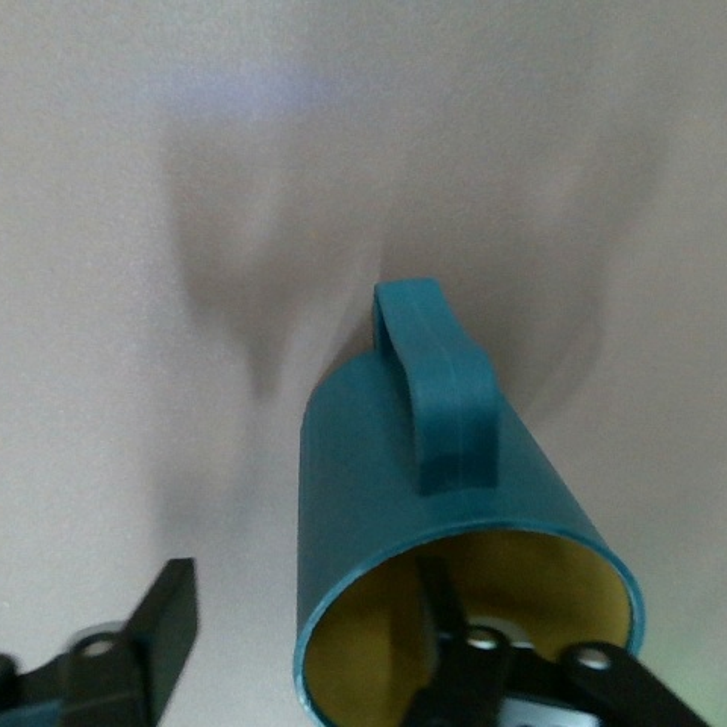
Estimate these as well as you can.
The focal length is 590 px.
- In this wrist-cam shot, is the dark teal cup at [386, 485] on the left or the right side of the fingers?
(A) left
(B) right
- (B) right
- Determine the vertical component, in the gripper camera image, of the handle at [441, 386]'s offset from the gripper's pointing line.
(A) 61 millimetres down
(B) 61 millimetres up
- (B) 61 millimetres up
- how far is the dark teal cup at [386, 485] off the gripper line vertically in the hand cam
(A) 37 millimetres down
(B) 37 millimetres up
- (B) 37 millimetres up
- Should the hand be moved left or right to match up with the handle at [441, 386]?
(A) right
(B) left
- (A) right
